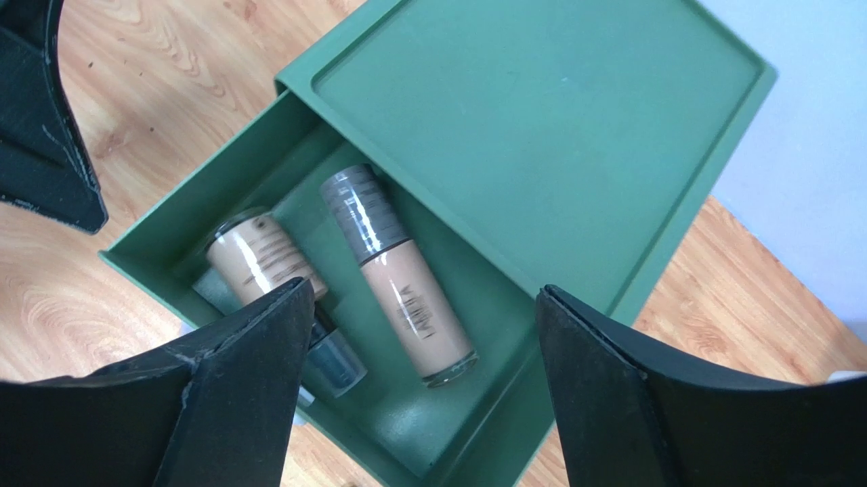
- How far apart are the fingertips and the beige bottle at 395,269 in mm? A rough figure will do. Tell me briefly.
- From the fingertips, the distance to the beige bottle at 395,269 comes to 68 millimetres.
